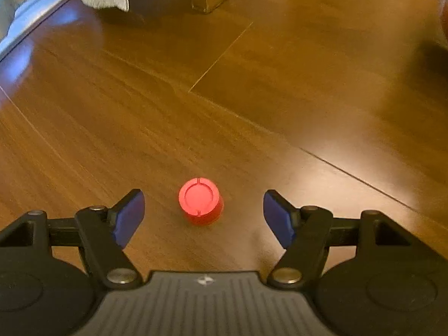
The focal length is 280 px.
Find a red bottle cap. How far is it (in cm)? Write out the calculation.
Location: (201, 206)
Edge pixels: (190, 179), (210, 223)
Span in pixels = √((210 − 190)² + (223 − 179)²) = 48 px
Real span ≈ 4.1 cm
Distance = focal length × real span ÷ span in pixels = 280 × 4.1 ÷ 48 = 23.9 cm
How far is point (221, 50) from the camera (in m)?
0.348
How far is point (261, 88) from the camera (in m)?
0.307
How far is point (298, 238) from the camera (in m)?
0.078
